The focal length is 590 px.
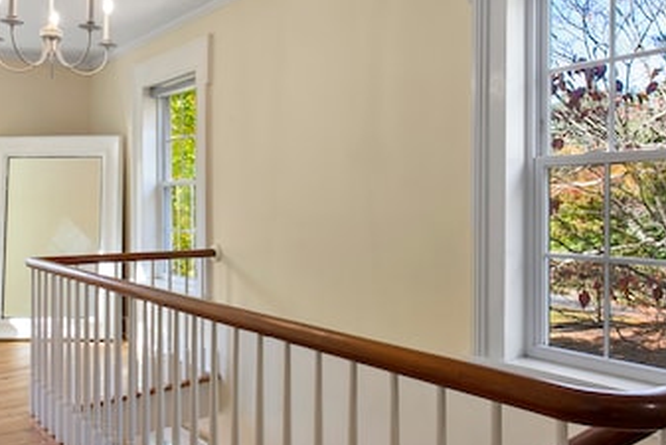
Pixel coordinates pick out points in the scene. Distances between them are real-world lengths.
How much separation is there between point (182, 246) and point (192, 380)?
2.48 meters

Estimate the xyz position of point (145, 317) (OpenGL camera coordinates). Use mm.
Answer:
(-703, -352, -2150)

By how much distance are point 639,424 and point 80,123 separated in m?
5.07

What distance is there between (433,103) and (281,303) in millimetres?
1355

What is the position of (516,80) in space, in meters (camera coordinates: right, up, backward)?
(0.65, 0.51, -2.20)

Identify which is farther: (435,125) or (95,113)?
(95,113)

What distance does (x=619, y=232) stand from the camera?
81.5 inches

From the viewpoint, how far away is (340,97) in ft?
9.16

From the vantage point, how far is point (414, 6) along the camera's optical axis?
2480 millimetres

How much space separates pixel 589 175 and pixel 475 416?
0.96m

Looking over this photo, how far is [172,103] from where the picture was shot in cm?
429

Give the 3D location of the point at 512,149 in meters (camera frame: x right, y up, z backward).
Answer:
(0.64, 0.26, -2.20)

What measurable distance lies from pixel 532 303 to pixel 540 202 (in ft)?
1.21

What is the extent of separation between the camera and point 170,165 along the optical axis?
14.2ft

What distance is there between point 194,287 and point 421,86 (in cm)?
219

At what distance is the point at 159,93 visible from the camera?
4.32m

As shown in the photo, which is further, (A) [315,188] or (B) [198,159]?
(B) [198,159]

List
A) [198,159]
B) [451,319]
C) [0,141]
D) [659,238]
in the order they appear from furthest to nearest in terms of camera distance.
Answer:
1. [0,141]
2. [198,159]
3. [451,319]
4. [659,238]

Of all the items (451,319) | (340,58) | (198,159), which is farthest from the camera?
(198,159)

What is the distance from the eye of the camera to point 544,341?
7.38 feet

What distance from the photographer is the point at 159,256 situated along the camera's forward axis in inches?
133

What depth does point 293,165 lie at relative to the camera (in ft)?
10.1

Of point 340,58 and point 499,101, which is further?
point 340,58
